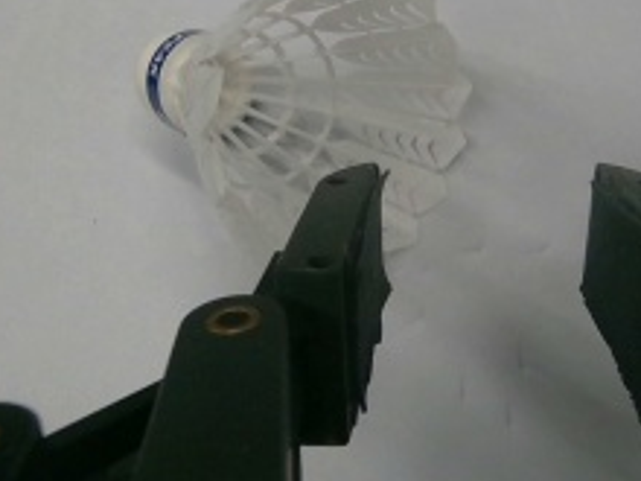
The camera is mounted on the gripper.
The distance separating the surface at 13,115 and the shuttlecock at pixel 307,94 is roughly 101mm.
The shuttlecock at pixel 307,94 lies at roughly 149mm from the camera.
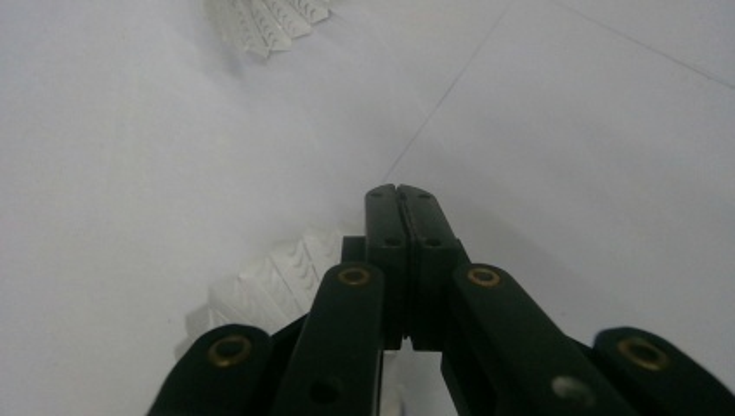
The distance separating the surface at 409,189 and the white shuttlecock at pixel 262,288 is roughly 79mm.
The surface at 240,224 lies at roughly 165mm from the camera.
